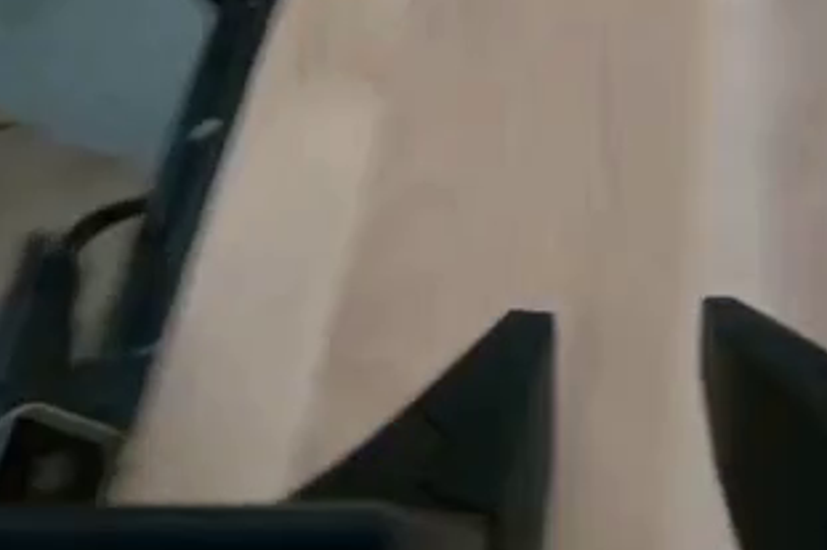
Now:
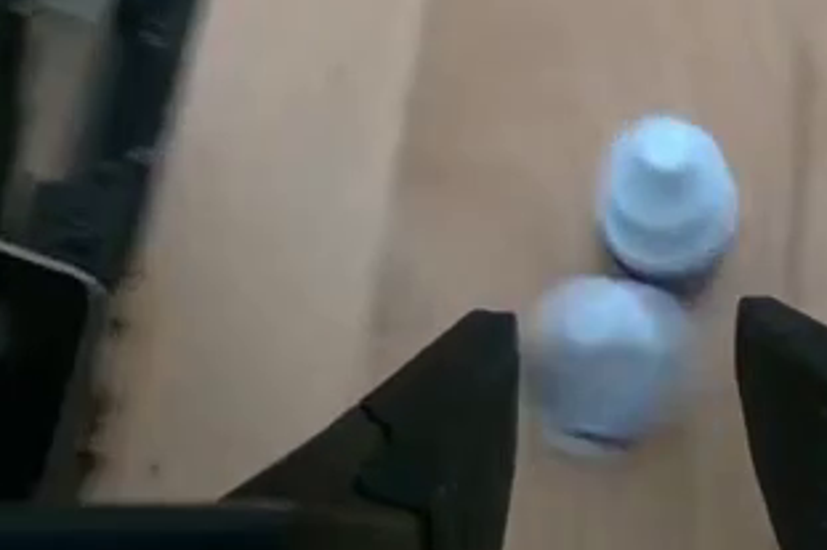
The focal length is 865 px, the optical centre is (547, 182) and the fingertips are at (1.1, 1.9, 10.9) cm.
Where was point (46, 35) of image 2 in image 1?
[92, 259]
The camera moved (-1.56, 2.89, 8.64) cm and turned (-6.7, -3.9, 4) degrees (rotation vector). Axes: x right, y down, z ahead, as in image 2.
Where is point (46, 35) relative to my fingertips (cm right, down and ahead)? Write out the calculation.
Match in image 1: (92, 259)
Lens distortion: small
With the camera's turn undone = (92, 259) rotated by (6.7, 3.9, -4) degrees = (170, 185)
Disparity in y = 185 - 35 = 150 px
Pixels from centre = 185 - 182 = 3 px
Depth = (focal length * move down - pixels from centre * move ahead) / disparity = (865 * 2.89 - 3 * 8.64) / 150 = (2499.85 - 25.92) / 150 = 2473.93 / 150 = 16.5 cm
Right of the camera = (x - centre x) * depth / focal length = (46 - 547) * 16.5 / 865 = -9.6 cm
Down from the camera = (y - centre y) * depth / focal length = (35 - 182) * 16.5 / 865 = -2.8 cm
Offset = (right, down, depth) - fingertips = (-9.6, -2.8, 16.5) - (1.1, 1.9, 10.9) = (-10.7, -4.7, 5.6) cm
Would closing now pinch that exact spot? no
